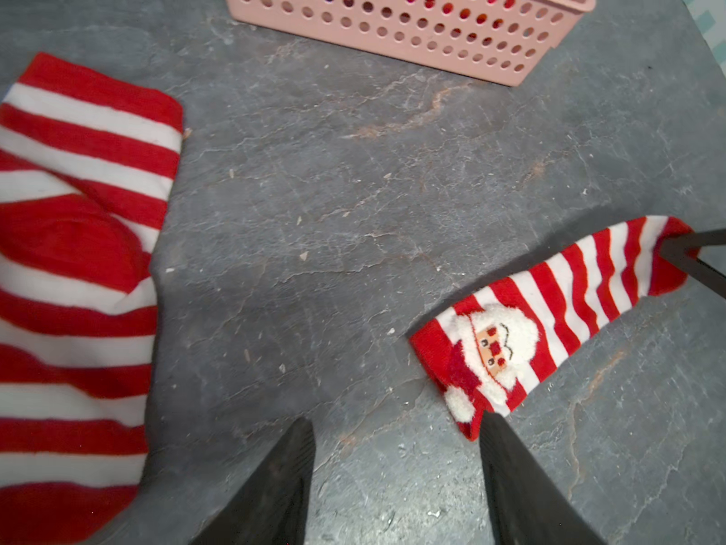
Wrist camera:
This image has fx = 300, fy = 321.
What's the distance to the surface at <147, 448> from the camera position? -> Around 6.3 in
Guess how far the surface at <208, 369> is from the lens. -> Around 7.2 in
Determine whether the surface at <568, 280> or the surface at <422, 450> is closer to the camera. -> The surface at <422, 450>
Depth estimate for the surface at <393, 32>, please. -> Around 9.5 in
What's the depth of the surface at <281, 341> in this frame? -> Around 7.6 in
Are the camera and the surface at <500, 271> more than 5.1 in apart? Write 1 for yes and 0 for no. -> 1
